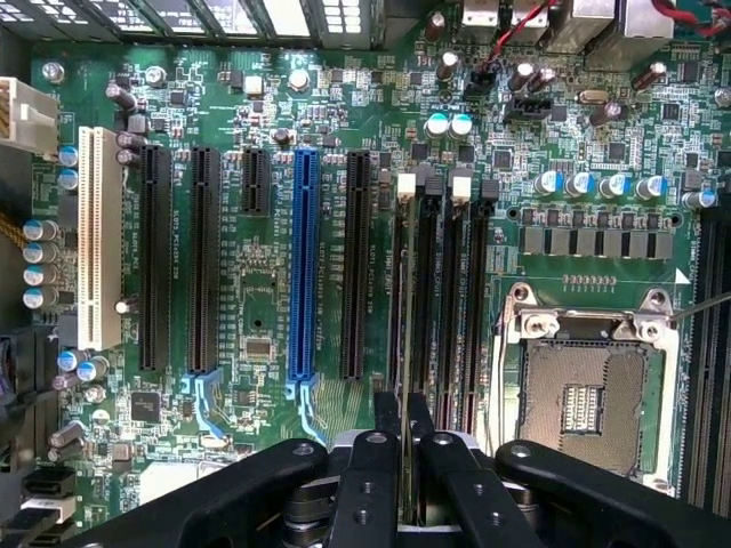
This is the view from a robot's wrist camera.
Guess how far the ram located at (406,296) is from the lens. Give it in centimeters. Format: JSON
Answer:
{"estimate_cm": 18.2}
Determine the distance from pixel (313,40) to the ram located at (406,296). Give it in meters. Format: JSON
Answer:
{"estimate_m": 0.107}
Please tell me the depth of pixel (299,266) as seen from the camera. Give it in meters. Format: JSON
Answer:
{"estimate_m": 0.175}
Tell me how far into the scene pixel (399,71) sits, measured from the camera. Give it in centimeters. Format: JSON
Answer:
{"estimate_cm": 18.0}
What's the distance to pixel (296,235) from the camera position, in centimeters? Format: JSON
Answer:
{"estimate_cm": 17.5}
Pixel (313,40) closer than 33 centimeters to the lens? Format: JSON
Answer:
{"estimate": true}
